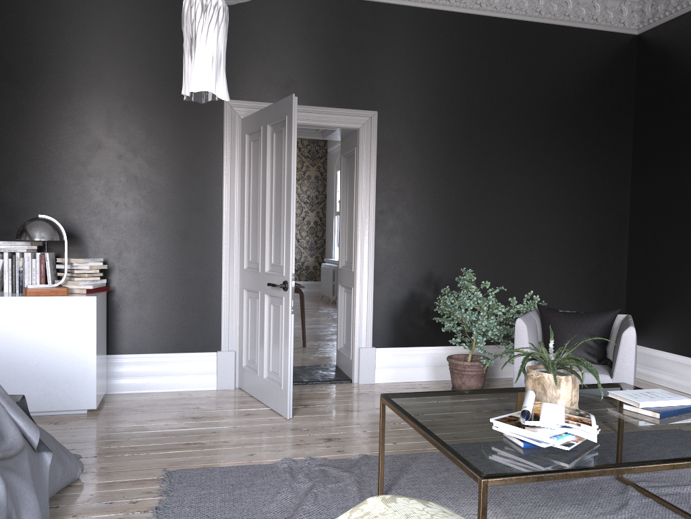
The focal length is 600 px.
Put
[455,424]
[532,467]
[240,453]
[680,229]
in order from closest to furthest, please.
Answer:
1. [532,467]
2. [455,424]
3. [240,453]
4. [680,229]

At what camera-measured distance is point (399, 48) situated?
5.56 m

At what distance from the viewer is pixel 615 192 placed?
6230mm

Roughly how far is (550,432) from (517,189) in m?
4.12

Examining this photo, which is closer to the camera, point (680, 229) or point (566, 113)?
point (680, 229)

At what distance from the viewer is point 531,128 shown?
19.5ft

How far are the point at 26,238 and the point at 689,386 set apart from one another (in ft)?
18.6

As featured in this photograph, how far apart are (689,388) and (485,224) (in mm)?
2373

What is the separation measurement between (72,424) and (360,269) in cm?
271

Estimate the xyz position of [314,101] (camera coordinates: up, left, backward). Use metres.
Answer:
(1.53, 0.28, -5.39)

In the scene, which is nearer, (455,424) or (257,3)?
(455,424)

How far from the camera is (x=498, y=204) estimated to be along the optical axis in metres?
5.90

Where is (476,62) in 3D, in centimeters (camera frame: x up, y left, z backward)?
(201, -126, -576)

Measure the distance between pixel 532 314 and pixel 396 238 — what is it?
1537 mm

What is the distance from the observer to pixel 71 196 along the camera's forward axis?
493cm

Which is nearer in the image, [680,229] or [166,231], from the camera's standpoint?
[166,231]

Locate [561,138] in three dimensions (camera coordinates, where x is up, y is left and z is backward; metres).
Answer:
(1.34, -2.18, -6.04)

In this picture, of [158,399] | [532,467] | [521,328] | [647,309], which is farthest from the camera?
[647,309]

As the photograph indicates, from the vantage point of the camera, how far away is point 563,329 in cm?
451

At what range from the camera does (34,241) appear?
4877 mm

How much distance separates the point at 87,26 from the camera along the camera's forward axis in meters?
4.89

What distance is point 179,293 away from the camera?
5185 millimetres

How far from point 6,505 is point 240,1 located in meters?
2.18
